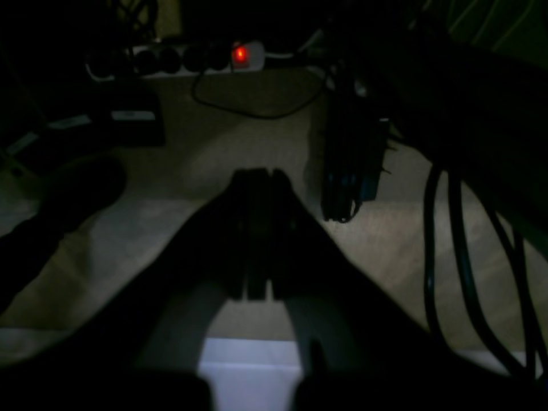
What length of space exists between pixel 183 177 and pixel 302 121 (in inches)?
12.33

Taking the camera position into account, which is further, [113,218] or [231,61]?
[113,218]

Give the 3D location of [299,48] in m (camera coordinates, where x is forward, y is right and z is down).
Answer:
(0.503, 0.041, -0.253)

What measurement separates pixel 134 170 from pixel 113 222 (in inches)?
7.32

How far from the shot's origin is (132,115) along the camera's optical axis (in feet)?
2.009

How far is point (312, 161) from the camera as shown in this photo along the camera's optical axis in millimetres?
723

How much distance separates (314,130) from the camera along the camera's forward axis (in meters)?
0.686

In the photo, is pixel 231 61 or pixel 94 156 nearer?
pixel 231 61

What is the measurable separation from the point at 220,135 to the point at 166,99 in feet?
0.448

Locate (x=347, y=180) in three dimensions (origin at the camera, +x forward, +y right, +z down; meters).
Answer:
(0.722, 0.167, -0.058)

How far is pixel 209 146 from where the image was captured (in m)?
0.709

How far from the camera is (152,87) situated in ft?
2.091

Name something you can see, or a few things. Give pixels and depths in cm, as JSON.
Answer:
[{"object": "power strip", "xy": [177, 60], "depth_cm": 49.2}]

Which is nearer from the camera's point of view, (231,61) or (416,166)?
(231,61)

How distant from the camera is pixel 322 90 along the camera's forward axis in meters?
0.641

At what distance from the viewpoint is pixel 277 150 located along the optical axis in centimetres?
71.1

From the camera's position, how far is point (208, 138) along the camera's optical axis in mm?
699

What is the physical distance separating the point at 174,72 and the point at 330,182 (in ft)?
1.338
